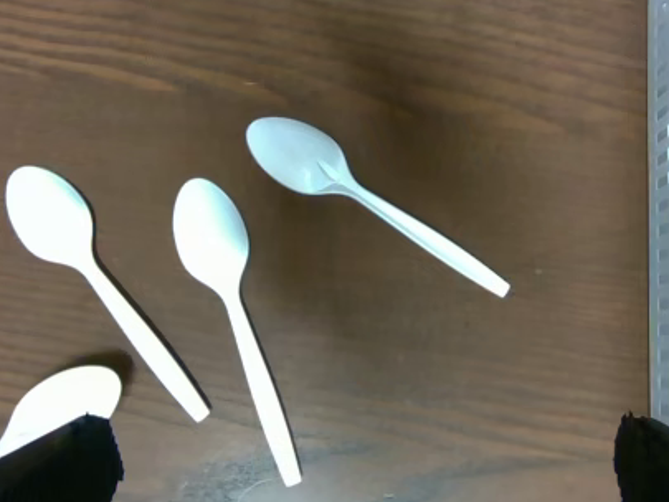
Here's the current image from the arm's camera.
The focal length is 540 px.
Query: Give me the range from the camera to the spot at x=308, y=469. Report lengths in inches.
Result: 10.7
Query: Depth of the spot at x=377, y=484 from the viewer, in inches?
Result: 10.7
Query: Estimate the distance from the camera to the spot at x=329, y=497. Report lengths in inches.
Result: 10.6
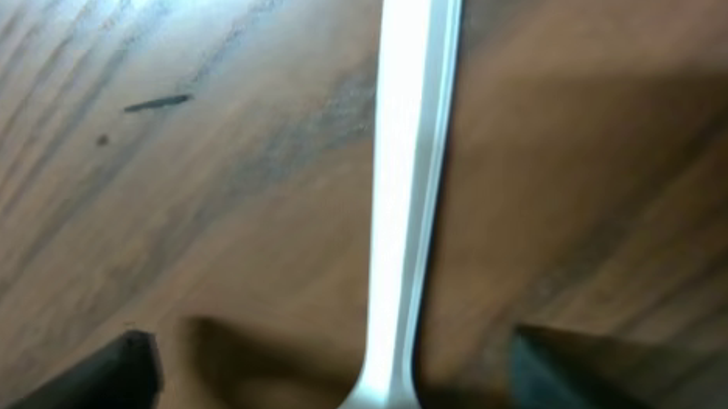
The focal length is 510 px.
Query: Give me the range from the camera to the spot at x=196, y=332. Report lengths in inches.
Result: 4.1
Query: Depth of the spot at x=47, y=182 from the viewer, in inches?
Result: 3.9
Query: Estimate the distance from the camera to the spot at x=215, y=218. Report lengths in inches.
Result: 3.8
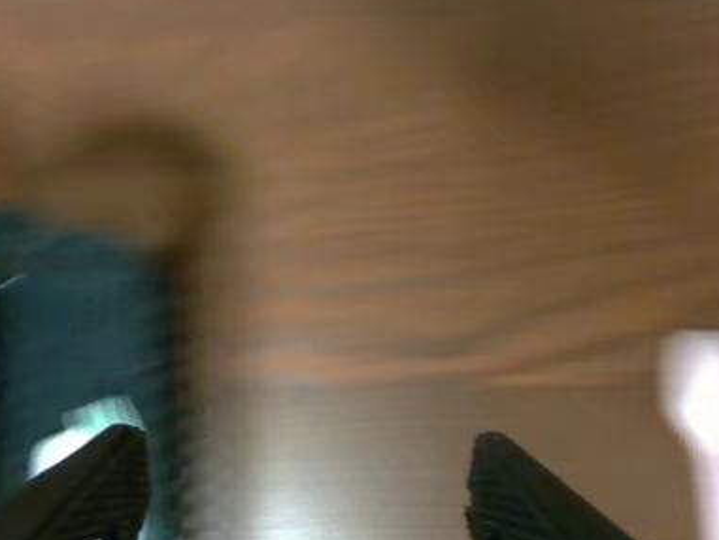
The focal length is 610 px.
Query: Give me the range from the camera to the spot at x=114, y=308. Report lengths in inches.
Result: 12.3
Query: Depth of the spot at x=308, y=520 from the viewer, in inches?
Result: 12.1
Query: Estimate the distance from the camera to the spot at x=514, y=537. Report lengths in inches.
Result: 3.1
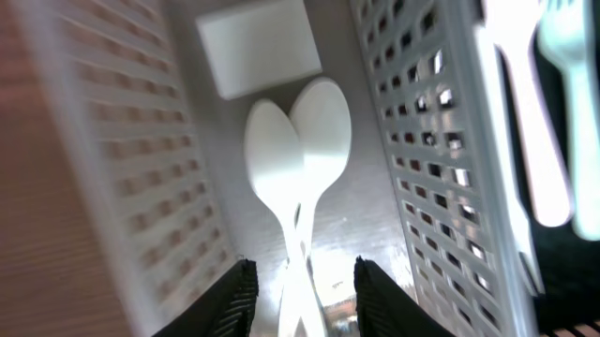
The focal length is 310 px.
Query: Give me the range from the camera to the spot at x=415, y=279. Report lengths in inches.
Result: 7.6
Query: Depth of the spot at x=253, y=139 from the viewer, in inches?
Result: 6.9
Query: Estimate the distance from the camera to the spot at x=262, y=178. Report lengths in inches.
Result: 6.8
